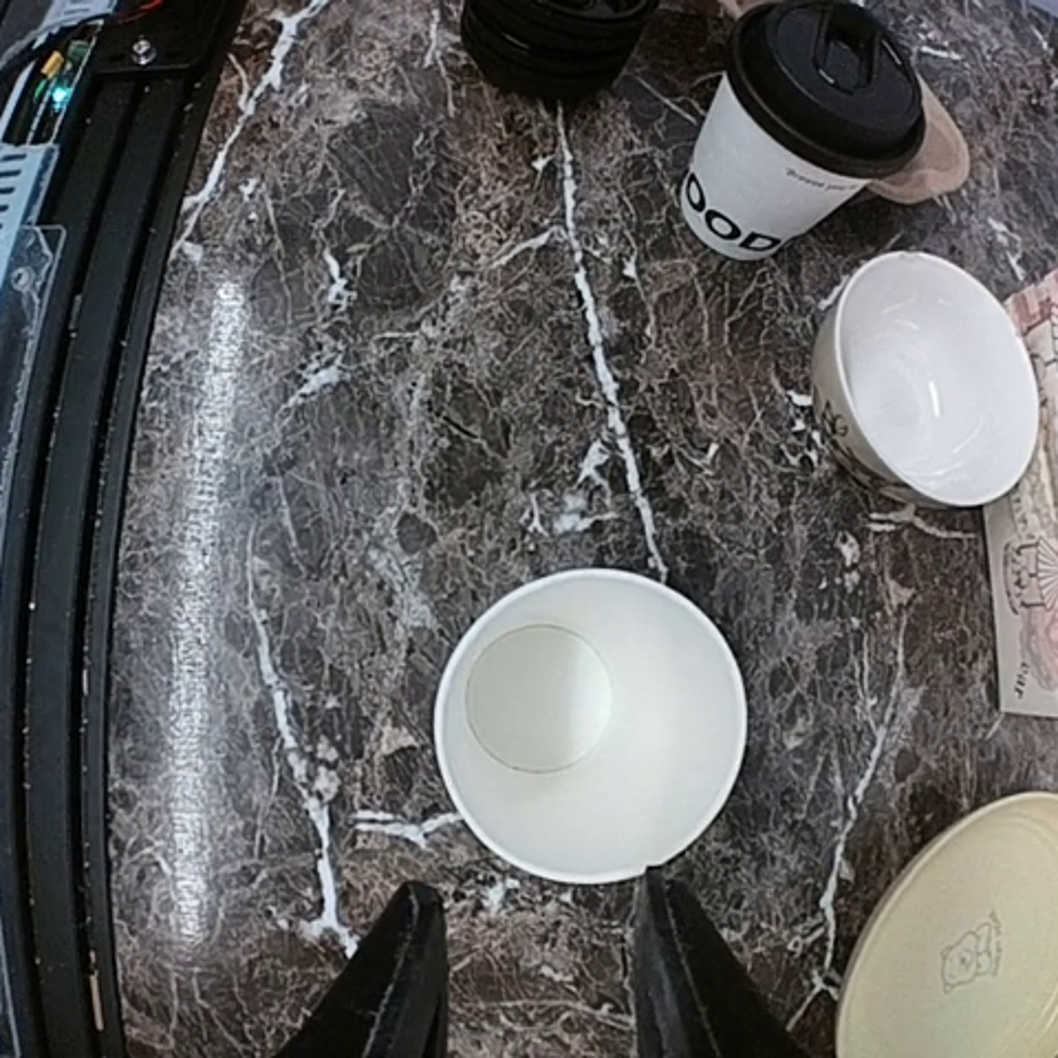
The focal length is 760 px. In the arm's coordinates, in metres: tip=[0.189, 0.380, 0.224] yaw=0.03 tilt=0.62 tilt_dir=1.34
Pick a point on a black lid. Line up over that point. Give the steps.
Black lid: at (816, 67)
Spot straight below the gripper: (472, 779)
Offset right in the picture ≈ 0.121 m
Offset up in the picture ≈ 0.244 m
Picture right, in the arm's axes = (cos(yaw), sin(yaw)) = (cos(0.03), sin(0.03)) = (1.000, 0.030)
Picture up, in the arm's axes = (-sin(yaw), cos(yaw)) = (-0.030, 1.000)
Move = offset right × picture right + offset up × picture up = 0.121 × (1.000, 0.030) + 0.244 × (-0.030, 1.000) = (0.114, 0.248) m
Target = tip + move = (0.189, 0.380) + (0.114, 0.248) = (0.303, 0.628) m
Distance to move = √(0.114² + 0.248²) = 0.273 m
Already lined up (within 0.02 m)? 0.273 ≥ 0.02, so no
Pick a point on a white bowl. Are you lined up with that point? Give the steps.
White bowl: at (591, 695)
Spot straight below the gripper: (472, 779)
Offset right in the picture ≈ 0.057 m
Offset up in the picture ≈ 0.017 m
Picture right, in the arm's axes = (cos(yaw), sin(yaw)) = (cos(0.03), sin(0.03)) = (1.000, 0.030)
Picture up, in the arm's axes = (-sin(yaw), cos(yaw)) = (-0.030, 1.000)
Move = offset right × picture right + offset up × picture up = 0.057 × (1.000, 0.030) + 0.017 × (-0.030, 1.000) = (0.056, 0.019) m
Target = tip + move = (0.189, 0.380) + (0.056, 0.019) = (0.245, 0.399) m
Distance to move = √(0.056² + 0.019²) = 0.059 m
Lined up (within 0.02 m)? 0.059 ≥ 0.02, so no
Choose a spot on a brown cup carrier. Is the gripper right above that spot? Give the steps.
Brown cup carrier: at (940, 166)
Spot straight below the gripper: (472, 779)
Offset right in the picture ≈ 0.254 m
Offset up in the picture ≈ 0.287 m
Picture right, in the arm's axes = (cos(yaw), sin(yaw)) = (cos(0.03), sin(0.03)) = (1.000, 0.030)
Picture up, in the arm's axes = (-sin(yaw), cos(yaw)) = (-0.030, 1.000)
Move = offset right × picture right + offset up × picture up = 0.254 × (1.000, 0.030) + 0.287 × (-0.030, 1.000) = (0.245, 0.295) m
Target = tip + move = (0.189, 0.380) + (0.245, 0.295) = (0.434, 0.675) m
Distance to move = √(0.245² + 0.295²) = 0.383 m
Lined up (within 0.02 m)? 0.383 ≥ 0.02, so no
